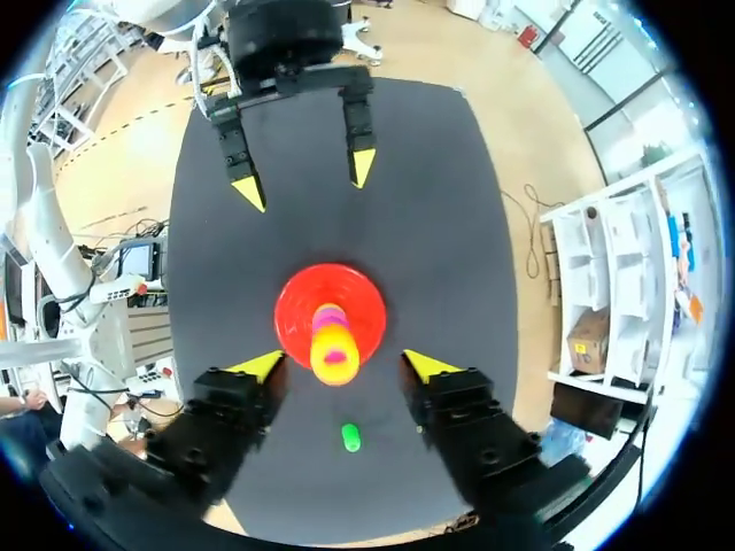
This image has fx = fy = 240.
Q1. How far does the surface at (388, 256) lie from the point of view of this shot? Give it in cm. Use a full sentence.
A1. The surface at (388, 256) appears at a camera distance of 40.0 centimetres.

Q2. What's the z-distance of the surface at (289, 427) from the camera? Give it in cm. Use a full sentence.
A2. The estimated depth of the surface at (289, 427) from the camera is 35.2 centimetres.

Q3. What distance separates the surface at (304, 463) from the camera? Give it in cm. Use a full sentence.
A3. The camera is separated from the surface at (304, 463) by 34.5 centimetres.

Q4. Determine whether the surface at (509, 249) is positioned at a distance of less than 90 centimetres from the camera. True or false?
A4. true

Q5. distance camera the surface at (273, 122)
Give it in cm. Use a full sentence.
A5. The surface at (273, 122) sits 40.2 centimetres from the camera.

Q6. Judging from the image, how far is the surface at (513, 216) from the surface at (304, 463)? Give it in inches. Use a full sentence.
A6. A string stretched from the surface at (513, 216) to the surface at (304, 463) would measure 63.5 inches.

